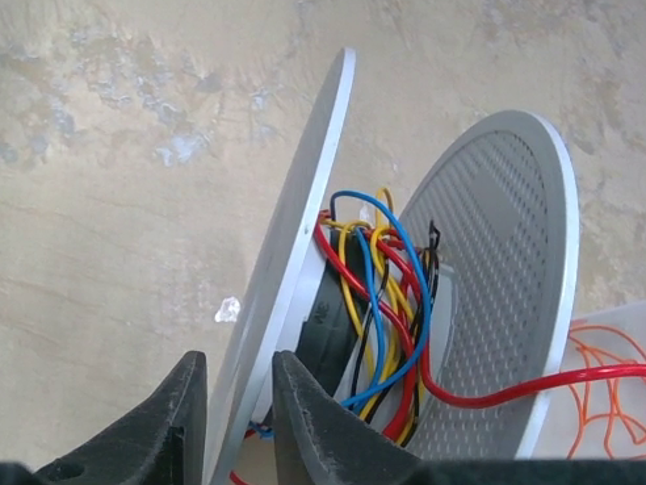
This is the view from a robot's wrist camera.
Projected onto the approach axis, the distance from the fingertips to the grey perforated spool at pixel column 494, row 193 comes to 6.1 cm.
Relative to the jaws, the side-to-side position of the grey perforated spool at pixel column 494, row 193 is 8.3 cm right.
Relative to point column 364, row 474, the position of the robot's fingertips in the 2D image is higher.
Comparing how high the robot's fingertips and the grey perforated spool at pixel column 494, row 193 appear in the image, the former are lower.
